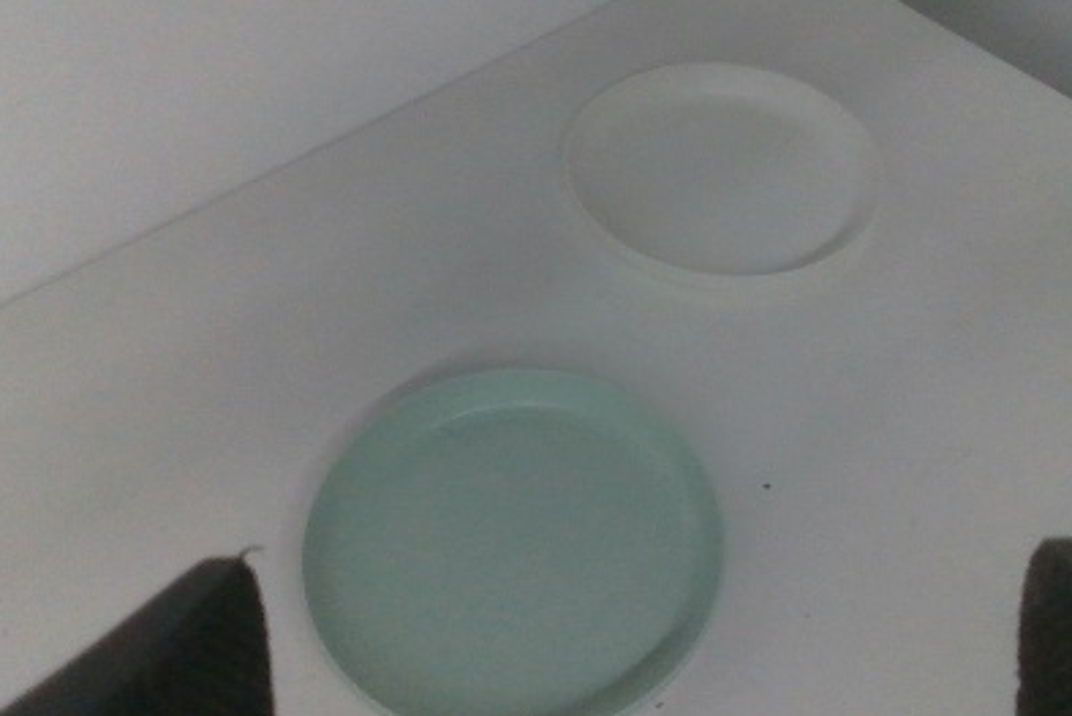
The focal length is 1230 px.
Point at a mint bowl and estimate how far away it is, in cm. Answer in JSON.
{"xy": [515, 548], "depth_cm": 56.0}
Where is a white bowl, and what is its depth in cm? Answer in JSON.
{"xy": [719, 167], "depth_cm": 73.5}
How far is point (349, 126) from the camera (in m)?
0.75
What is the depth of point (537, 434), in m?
0.60
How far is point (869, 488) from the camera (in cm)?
59.0
